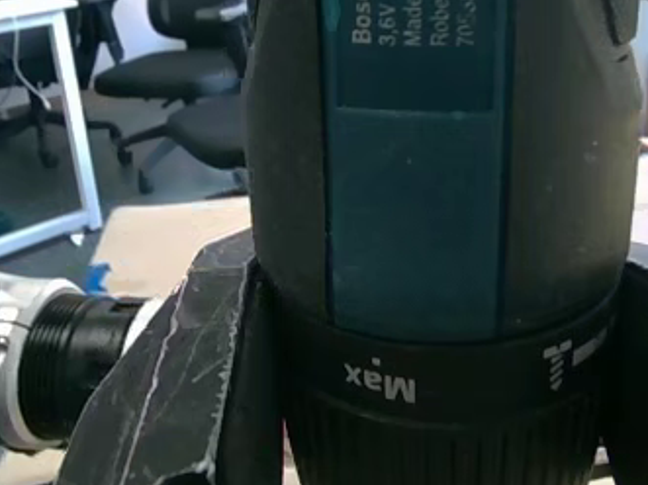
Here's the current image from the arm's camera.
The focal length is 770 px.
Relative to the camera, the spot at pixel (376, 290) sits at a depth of 69 mm.
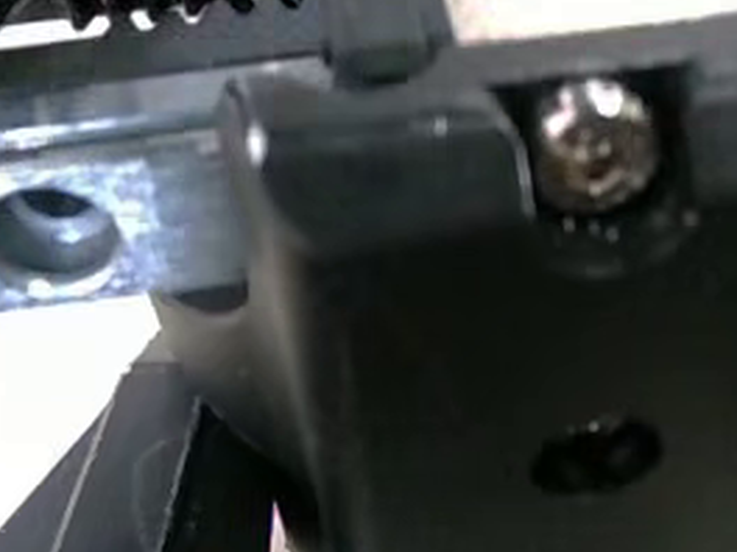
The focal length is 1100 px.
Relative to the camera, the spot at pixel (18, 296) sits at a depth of 56 mm.
